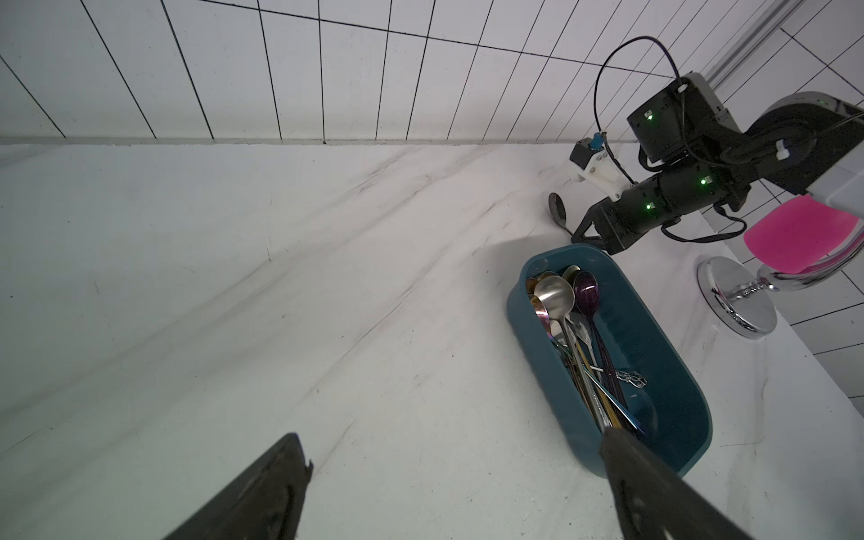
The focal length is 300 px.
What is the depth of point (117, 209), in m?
0.30
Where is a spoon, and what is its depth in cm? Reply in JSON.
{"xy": [556, 205], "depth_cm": 49.0}
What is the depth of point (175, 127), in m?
0.35
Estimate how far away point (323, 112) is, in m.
0.40
